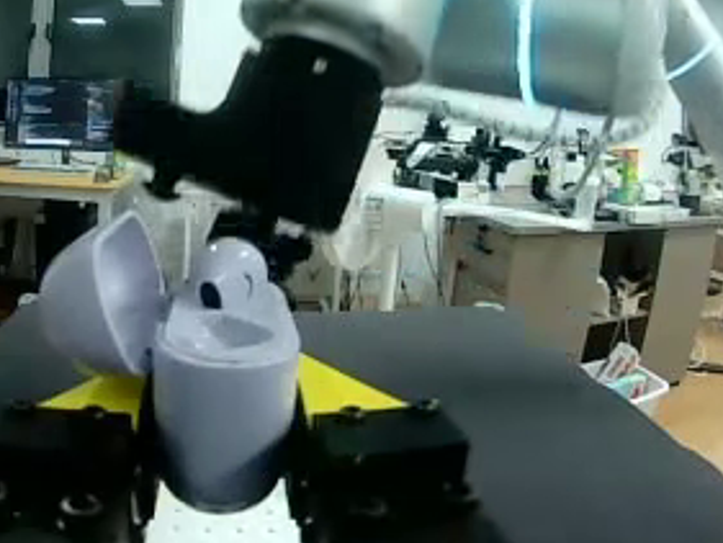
As far as I can tell, point x=618, y=253 is 6 feet from the camera.
As far as I can tell, point x=39, y=238 is 7 feet from the camera.
Between the earbud case at pixel x=227, y=410 and point x=39, y=238, the distance is 8 feet.
Point x=454, y=268 is at a depth of 6 feet.
Of point x=495, y=333 and the earbud case at pixel x=227, y=410, the one farther from the camera is point x=495, y=333.
The real-world distance between point x=412, y=281 and point x=618, y=253 is approximately 3 feet.
In this photo, of point x=209, y=415 and point x=114, y=32, the more distant one is point x=114, y=32.
Measured from the camera, point x=412, y=281 is 8 feet away.
